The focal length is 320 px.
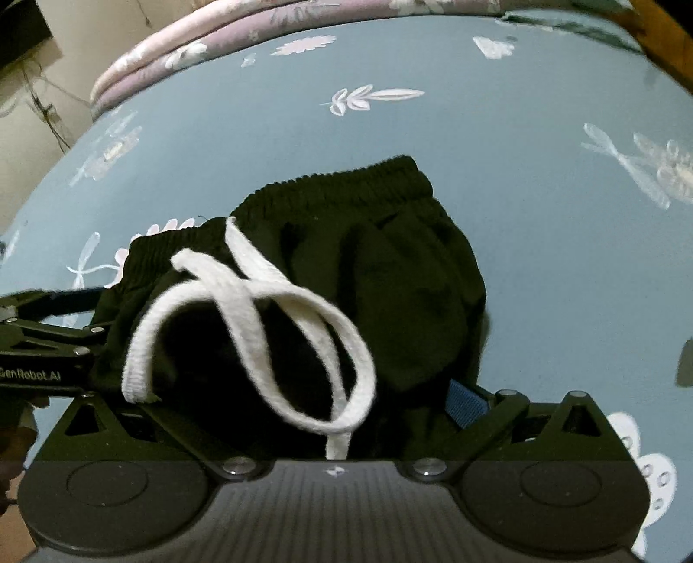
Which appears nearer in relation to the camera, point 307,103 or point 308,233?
point 308,233

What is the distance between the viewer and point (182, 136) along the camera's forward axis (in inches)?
16.21

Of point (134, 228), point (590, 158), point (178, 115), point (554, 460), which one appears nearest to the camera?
point (554, 460)

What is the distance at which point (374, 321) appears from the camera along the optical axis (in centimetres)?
11.4

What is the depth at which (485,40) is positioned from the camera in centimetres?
39.6

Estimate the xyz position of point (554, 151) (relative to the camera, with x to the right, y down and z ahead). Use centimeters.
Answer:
(19.4, -13.1, 22.0)

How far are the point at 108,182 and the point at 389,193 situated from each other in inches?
20.47

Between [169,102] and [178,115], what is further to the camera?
[169,102]

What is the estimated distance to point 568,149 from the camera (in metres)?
0.218

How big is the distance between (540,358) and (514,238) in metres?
0.083

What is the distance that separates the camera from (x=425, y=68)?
348 millimetres

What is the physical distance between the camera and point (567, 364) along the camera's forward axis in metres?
0.141

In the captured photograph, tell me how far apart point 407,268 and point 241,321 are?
0.067 meters

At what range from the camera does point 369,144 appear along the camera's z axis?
10.70 inches

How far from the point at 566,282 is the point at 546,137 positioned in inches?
6.54

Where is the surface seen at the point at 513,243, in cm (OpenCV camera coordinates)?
(11.4, -3.5, 18.6)

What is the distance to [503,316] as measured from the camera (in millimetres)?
165

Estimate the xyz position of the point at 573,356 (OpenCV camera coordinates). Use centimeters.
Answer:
(13.0, 3.3, 14.2)

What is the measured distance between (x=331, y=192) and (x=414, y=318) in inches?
2.69

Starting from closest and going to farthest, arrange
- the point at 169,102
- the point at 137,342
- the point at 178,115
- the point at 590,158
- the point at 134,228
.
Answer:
1. the point at 137,342
2. the point at 590,158
3. the point at 134,228
4. the point at 178,115
5. the point at 169,102

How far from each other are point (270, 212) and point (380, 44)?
0.523 meters

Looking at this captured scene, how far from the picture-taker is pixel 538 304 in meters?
0.163

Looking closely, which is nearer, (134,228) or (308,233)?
(308,233)
